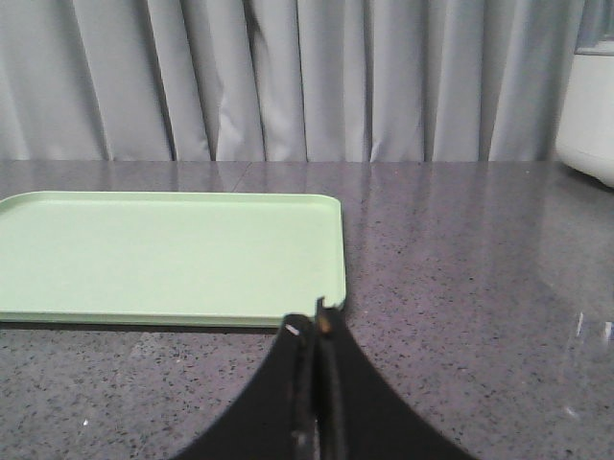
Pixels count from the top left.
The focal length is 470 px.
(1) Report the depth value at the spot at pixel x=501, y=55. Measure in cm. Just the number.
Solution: 68.3
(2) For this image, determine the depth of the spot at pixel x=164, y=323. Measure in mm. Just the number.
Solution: 309
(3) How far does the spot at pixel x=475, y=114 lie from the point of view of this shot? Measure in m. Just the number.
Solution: 0.711
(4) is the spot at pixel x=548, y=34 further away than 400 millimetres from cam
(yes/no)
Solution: yes
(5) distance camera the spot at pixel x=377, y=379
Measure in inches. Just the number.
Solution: 3.2
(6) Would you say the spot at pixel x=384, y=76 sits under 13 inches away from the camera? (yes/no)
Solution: no
